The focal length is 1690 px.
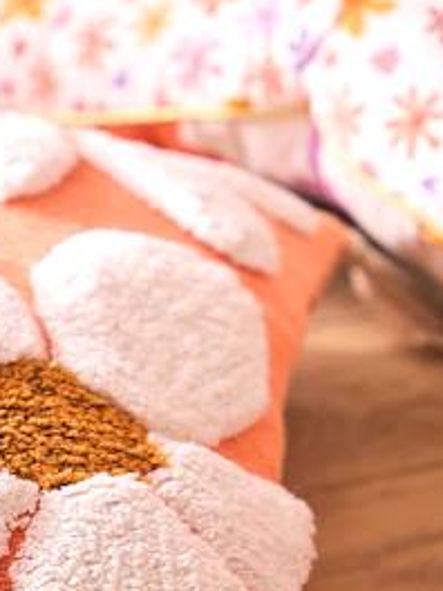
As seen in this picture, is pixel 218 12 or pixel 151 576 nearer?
pixel 151 576

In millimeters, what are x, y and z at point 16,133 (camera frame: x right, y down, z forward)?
(-101, -80, 834)

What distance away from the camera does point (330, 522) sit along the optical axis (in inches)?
34.5

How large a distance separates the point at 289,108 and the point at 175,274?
0.86 ft

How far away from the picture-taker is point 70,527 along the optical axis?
0.64 metres

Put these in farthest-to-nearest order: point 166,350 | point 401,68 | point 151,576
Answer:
point 401,68
point 166,350
point 151,576

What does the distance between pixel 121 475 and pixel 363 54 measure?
40 cm

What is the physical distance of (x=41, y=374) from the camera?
713 millimetres

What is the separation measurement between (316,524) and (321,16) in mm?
321

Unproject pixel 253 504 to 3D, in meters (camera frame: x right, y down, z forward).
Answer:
(0.01, 0.09, 0.71)

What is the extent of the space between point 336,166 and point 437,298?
12cm

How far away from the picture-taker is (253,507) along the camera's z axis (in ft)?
2.32

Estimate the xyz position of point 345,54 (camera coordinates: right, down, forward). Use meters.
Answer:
(0.07, -0.14, 1.00)

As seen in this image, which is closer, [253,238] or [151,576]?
[151,576]

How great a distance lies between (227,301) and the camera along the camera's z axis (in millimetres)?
807

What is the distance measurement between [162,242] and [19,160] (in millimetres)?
81

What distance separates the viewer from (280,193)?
94cm

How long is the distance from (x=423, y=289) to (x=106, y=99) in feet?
0.77

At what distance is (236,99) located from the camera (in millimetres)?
1036

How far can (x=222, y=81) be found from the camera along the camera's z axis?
104 centimetres

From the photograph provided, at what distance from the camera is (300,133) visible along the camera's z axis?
1.04 meters

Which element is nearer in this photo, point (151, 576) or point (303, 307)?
point (151, 576)

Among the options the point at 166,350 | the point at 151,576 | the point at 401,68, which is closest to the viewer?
the point at 151,576
